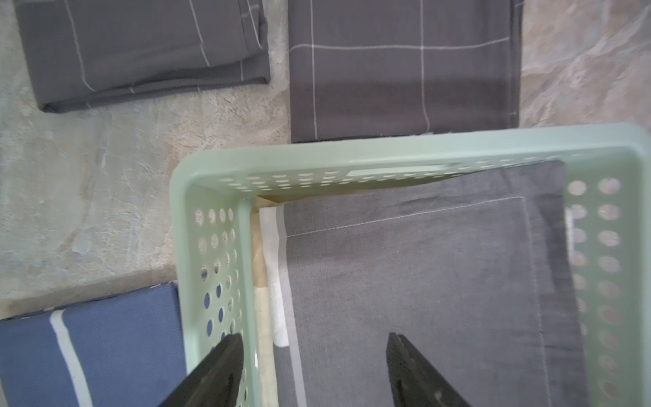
which one closer to camera, the spot at pixel (234, 181) or the spot at pixel (352, 209)? Tell me briefly.
Answer: It's the spot at pixel (234, 181).
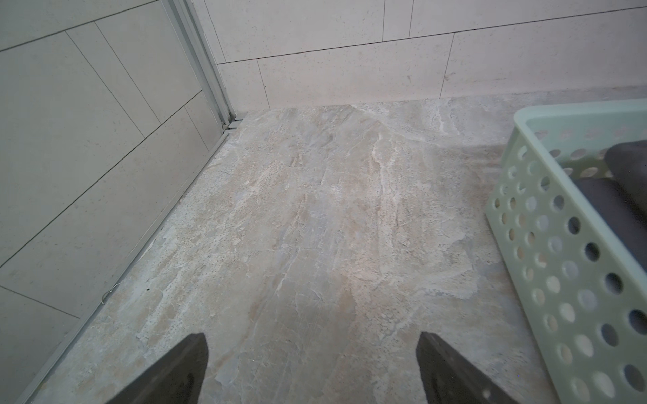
which one closer to camera, the spot at pixel (338, 14) or the spot at pixel (187, 236)? Tell me briefly.
Answer: It's the spot at pixel (187, 236).
